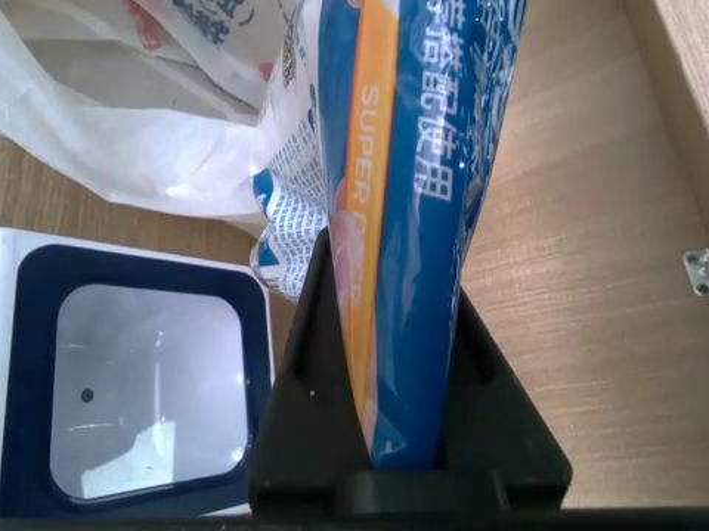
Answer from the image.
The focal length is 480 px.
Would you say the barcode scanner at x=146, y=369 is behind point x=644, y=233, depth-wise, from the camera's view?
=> No.
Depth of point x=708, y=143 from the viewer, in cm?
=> The depth is 22.2 cm.
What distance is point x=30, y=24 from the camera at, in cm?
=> Roughly 19.8 cm from the viewpoint.
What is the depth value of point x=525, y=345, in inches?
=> Maybe 14.7 in.
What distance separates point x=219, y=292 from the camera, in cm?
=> Close to 17.6 cm.
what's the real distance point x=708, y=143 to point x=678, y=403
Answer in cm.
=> About 15.3 cm apart.
